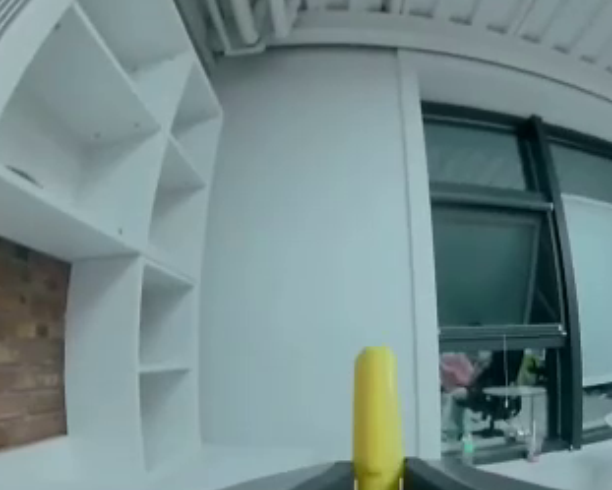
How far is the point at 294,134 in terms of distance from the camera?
4.697ft

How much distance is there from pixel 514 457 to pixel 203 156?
1951 millimetres

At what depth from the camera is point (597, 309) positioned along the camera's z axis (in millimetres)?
1272

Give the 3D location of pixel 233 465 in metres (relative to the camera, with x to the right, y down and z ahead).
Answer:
(-0.220, 0.550, 0.644)

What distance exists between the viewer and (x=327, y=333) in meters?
1.100

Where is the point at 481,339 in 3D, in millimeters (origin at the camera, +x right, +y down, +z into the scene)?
(859, 443, 1239)

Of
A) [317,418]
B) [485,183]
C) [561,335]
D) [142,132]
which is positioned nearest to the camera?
[142,132]

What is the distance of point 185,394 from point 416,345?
2.720 feet

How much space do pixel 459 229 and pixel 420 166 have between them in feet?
1.641

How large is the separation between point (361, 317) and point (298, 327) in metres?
0.247

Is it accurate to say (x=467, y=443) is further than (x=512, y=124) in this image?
No

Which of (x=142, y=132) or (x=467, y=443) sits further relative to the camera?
(x=467, y=443)

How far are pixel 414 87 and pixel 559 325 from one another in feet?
4.991

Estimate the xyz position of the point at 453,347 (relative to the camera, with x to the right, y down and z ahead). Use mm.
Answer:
(702, 476, 1242)

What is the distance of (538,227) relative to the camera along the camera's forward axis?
4.929 ft

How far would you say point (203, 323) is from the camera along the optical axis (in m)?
1.166

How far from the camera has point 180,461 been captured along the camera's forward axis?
669 mm

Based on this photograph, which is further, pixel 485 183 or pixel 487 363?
pixel 485 183

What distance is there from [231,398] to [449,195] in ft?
4.741

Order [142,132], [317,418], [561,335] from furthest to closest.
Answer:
[561,335] → [317,418] → [142,132]

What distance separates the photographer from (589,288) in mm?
1323

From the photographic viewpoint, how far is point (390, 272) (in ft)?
3.801

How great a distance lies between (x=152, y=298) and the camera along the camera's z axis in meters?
0.915
